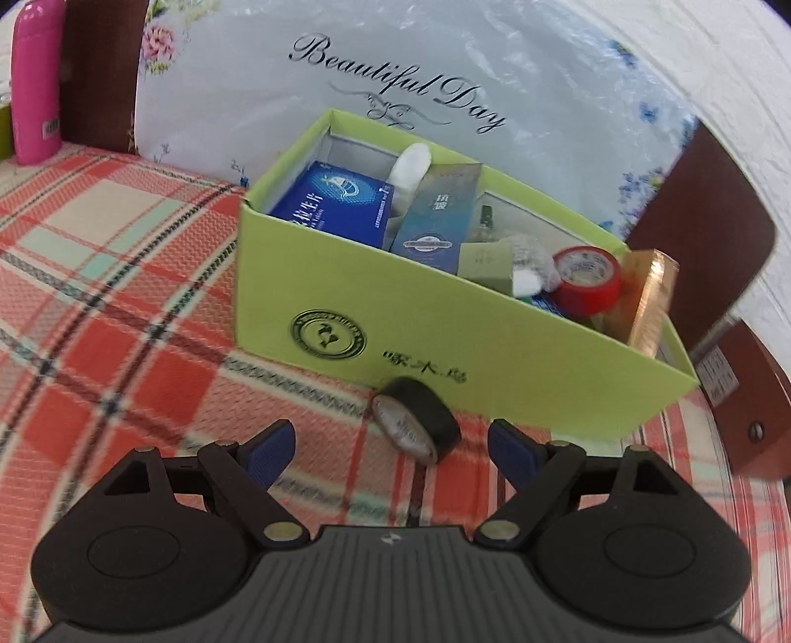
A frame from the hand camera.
Input: If the photo were cut vertically halfway between the black tape roll at [410, 414] and the red tape roll at [589, 271], would the black tape roll at [410, 414] be on the left or right piece?
Output: left
Input: If you swept your gaze across the photo from one side edge to the other, which edge, left or right, should you start from to reach the red tape roll at [589, 271] as late as possible?
Output: left
